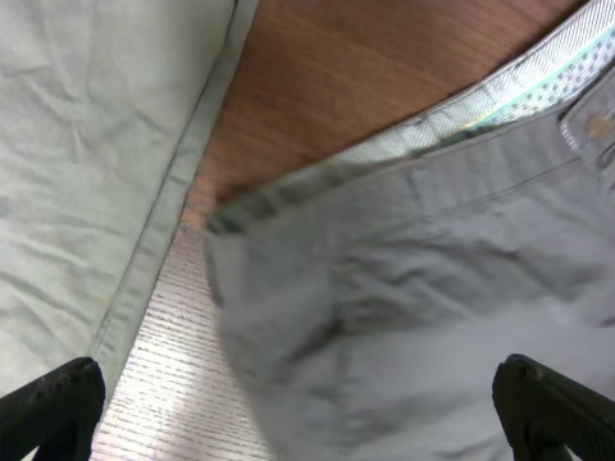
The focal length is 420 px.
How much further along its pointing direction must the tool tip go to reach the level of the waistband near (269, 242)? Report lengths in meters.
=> 0.151 m
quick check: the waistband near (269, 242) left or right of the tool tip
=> left
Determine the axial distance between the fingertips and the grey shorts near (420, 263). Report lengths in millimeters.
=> 160 mm
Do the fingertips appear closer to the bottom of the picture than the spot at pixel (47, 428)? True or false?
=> false
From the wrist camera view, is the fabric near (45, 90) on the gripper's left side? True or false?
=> true
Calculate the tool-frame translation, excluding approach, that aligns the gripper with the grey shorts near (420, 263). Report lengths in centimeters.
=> right: 7.7 cm, then down: 6.3 cm
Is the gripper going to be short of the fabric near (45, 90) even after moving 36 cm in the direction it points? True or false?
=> false
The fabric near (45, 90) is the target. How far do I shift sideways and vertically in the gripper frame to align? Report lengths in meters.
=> left: 0.132 m, then up: 0.044 m
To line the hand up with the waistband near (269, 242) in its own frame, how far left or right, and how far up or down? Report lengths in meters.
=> left: 0.019 m, then down: 0.044 m
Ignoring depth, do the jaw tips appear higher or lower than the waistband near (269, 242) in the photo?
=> lower
